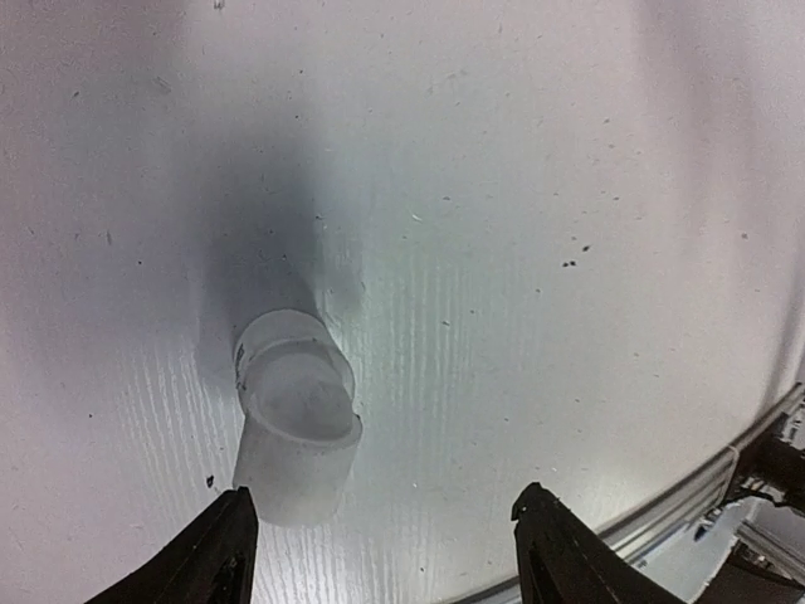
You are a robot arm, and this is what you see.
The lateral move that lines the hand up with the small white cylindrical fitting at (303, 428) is 2.3 centimeters left.
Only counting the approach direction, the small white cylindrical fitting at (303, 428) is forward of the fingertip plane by 1.9 centimeters.
